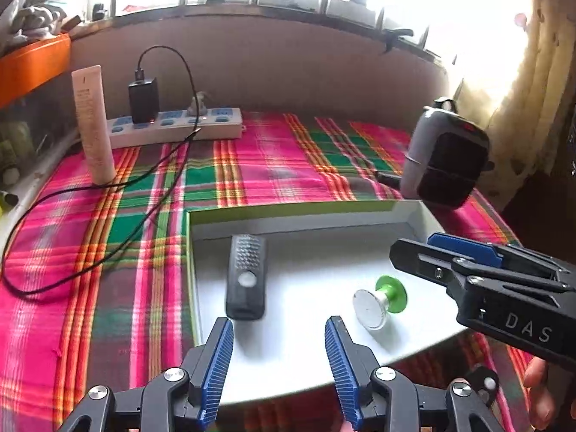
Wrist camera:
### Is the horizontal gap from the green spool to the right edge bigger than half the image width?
No

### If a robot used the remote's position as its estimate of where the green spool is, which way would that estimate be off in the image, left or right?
Left

